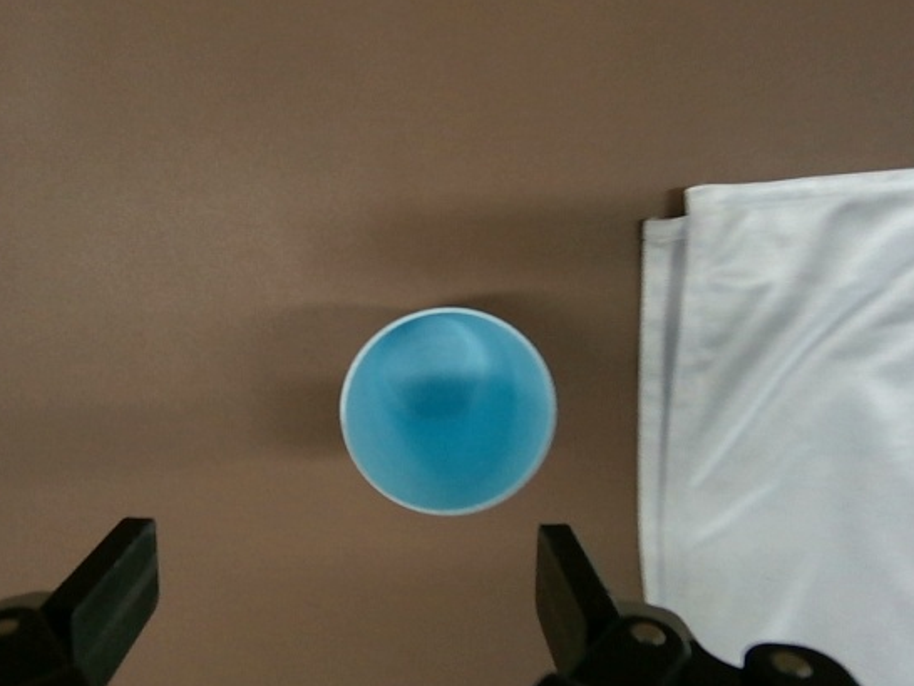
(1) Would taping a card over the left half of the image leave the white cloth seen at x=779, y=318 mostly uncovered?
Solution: Yes
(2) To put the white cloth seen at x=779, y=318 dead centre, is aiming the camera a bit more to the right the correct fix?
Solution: Yes
